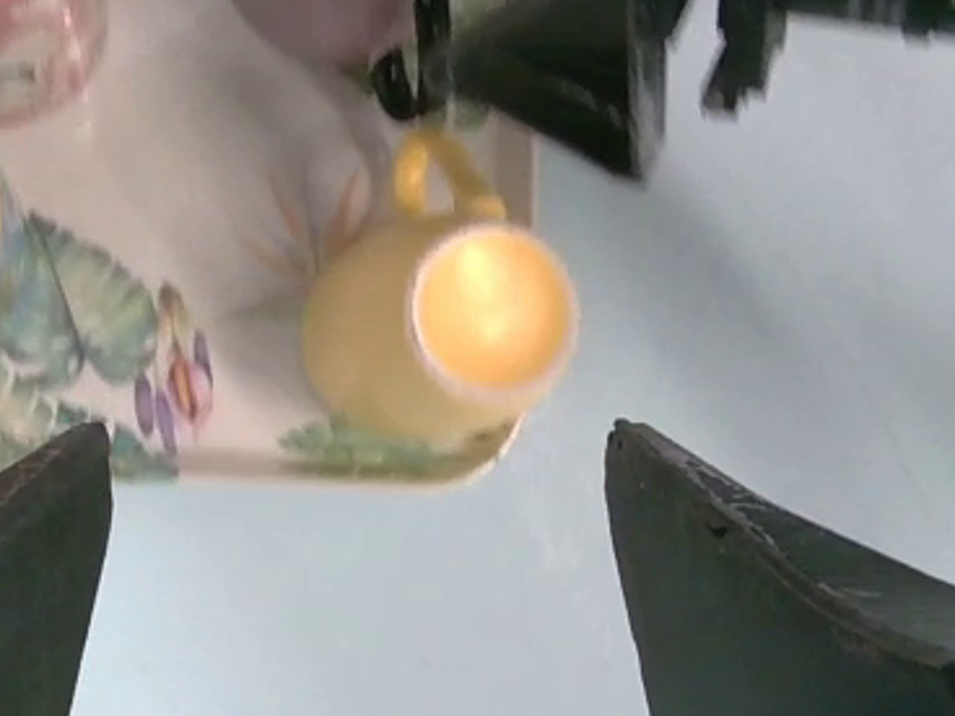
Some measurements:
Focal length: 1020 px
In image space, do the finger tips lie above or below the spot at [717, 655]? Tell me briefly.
The finger tips appear above the spot at [717, 655] in the image.
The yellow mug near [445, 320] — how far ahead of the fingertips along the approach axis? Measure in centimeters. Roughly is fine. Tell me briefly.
That'd be 11 cm.
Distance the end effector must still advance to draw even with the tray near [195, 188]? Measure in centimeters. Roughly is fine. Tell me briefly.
That'd be 21 cm.
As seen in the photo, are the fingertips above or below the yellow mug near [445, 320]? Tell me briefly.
The fingertips appear below the yellow mug near [445, 320] in the photo.
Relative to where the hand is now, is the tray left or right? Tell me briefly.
The answer is left.
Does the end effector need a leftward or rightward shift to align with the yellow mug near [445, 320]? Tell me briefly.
It's right for the yellow mug near [445, 320].
